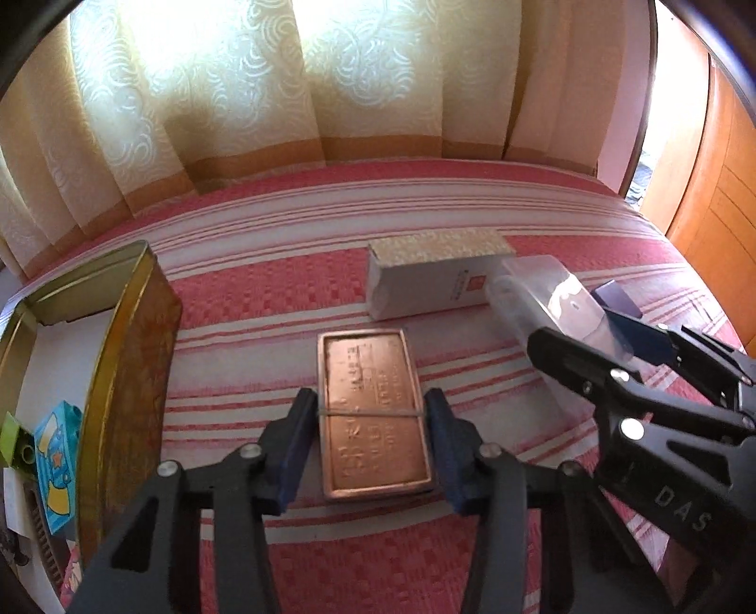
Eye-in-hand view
Q: How wide do my fingers need to spread to hold the copper tin? Answer in cm.
A: 4.0
Q: Tell me the distance from the camera to the gold tray located at 142,376. Answer in cm.
A: 10.6
Q: how far away is the copper tin located at 373,442 from the gold tray located at 142,376
Answer in cm.
A: 11.3
Q: what is distance of the copper tin to the camera
Answer in cm.
A: 10.0
